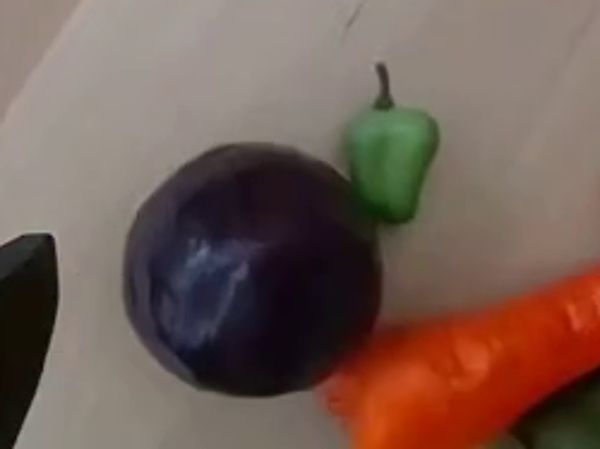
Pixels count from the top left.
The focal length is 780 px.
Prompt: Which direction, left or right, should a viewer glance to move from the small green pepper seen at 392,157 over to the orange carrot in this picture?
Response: Right.

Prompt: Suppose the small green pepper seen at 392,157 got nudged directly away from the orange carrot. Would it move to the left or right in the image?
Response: Left.

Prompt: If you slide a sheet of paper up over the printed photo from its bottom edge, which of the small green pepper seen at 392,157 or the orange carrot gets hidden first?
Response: The orange carrot.

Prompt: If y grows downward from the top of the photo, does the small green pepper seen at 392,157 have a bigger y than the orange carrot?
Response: No.

